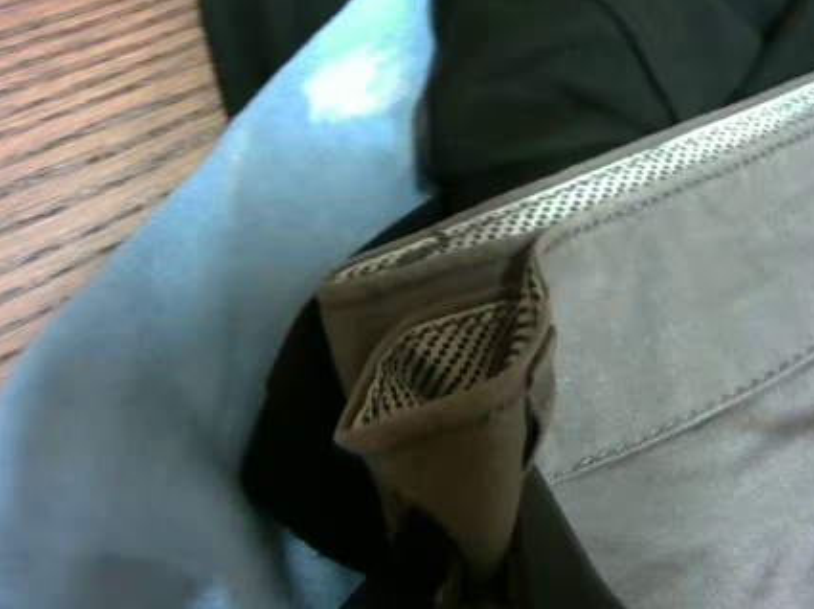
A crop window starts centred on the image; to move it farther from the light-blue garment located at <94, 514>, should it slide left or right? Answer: Right
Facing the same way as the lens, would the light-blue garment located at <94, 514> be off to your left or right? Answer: Left
